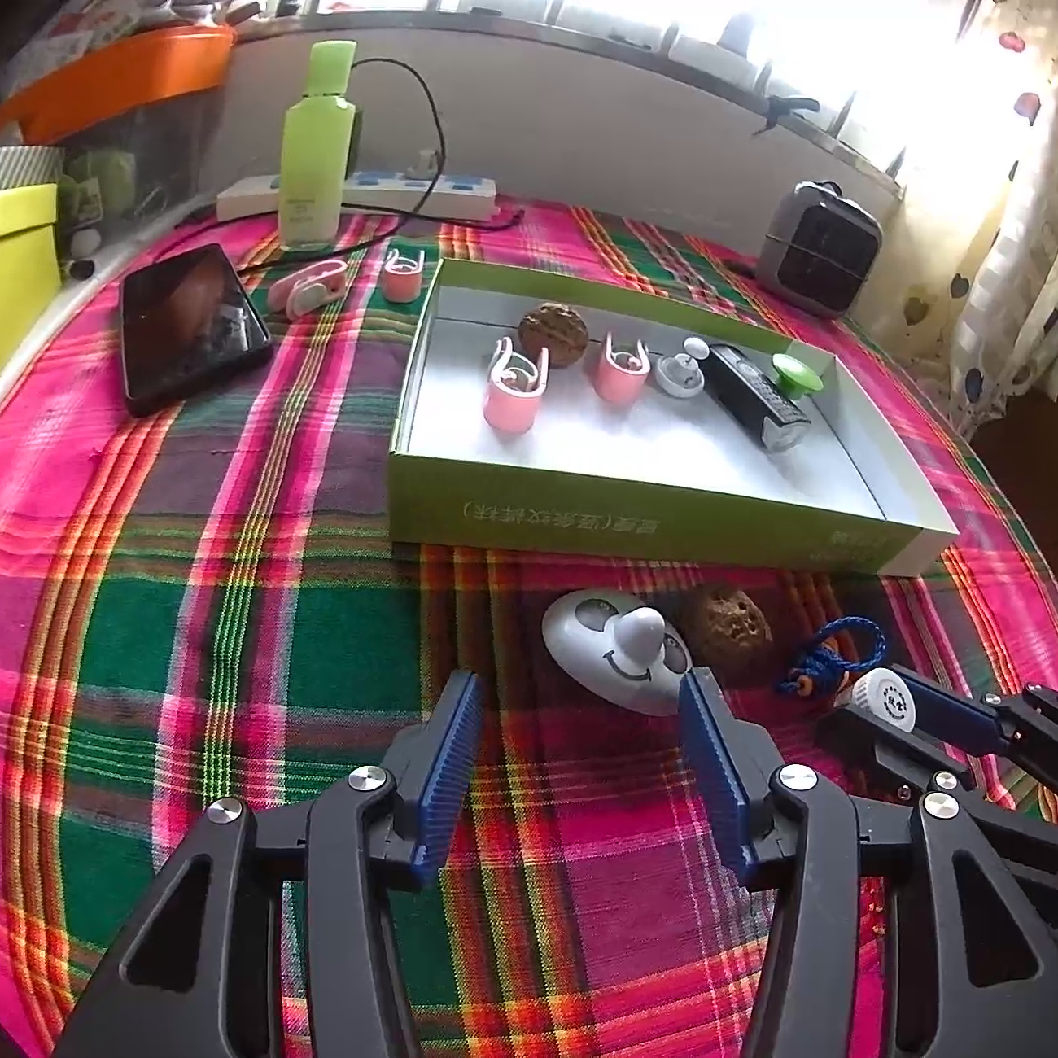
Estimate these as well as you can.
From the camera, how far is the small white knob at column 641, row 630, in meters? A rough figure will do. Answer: 0.12
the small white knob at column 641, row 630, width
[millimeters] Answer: 13
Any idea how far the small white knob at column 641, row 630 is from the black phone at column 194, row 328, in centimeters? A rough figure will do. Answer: 24
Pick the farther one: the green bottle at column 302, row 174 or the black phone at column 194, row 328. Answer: green bottle
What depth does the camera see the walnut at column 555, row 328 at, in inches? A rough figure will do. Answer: 8
